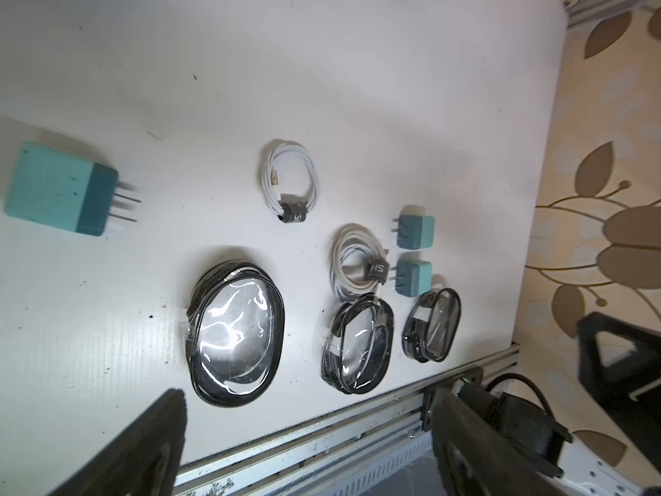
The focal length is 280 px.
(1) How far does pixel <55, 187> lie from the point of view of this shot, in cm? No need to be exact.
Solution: 14cm, roughly.
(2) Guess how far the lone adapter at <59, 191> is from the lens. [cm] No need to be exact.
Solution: 14cm.
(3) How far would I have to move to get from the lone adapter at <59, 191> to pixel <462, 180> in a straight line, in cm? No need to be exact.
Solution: Estimated: 48cm.
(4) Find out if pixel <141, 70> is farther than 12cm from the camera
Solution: yep
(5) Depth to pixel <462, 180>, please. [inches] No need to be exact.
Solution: Its depth is about 18in.
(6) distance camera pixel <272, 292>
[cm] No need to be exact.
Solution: Roughly 24cm from the viewpoint.
